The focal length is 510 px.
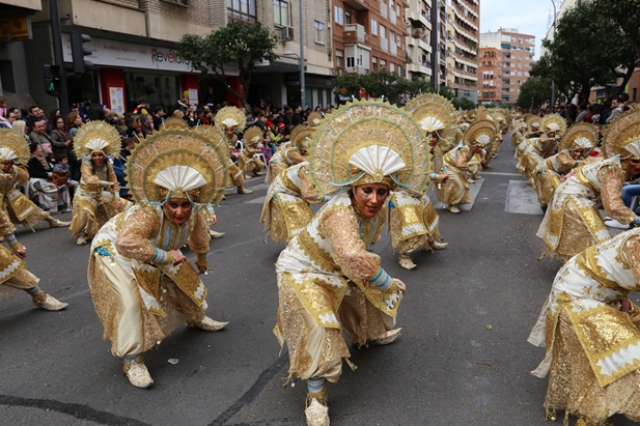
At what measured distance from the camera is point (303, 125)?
7444 millimetres

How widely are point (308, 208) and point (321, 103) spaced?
2759cm

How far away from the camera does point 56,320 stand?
4.63m

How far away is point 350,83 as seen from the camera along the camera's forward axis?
96.0 feet

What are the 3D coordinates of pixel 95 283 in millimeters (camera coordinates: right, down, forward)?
(-1541, 486, 3534)

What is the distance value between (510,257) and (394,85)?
95.7 feet

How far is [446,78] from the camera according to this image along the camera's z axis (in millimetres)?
77771

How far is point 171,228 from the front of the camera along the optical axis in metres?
3.47

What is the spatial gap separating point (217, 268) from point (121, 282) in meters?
2.69

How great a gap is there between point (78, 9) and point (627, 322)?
1592 cm

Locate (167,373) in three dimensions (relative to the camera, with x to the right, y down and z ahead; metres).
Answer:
(-1.06, 1.12, 3.57)

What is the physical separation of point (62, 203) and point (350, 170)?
8.83 metres

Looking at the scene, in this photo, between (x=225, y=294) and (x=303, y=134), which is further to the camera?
(x=303, y=134)

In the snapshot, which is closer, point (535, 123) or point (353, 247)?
point (353, 247)

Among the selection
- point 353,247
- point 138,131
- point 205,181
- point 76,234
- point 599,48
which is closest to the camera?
point 353,247

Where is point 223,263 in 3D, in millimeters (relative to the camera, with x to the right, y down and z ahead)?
(-1167, 615, 6203)

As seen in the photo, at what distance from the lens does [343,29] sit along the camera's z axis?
3542 centimetres

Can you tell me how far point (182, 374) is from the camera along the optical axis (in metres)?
3.55

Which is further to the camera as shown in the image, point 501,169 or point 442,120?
point 501,169

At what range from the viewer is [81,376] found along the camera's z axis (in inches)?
141

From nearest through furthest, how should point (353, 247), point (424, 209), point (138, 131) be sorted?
point (353, 247) < point (424, 209) < point (138, 131)

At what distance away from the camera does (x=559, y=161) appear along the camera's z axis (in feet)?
23.4

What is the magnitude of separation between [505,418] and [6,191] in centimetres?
775
